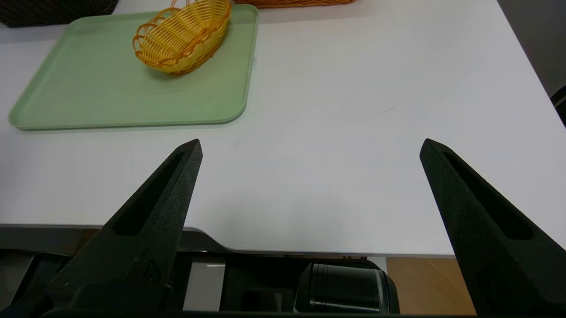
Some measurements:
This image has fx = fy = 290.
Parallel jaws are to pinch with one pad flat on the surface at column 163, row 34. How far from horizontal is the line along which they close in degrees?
Approximately 34 deg
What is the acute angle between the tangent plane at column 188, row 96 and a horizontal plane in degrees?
Approximately 0 deg
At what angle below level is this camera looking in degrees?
Approximately 59 deg
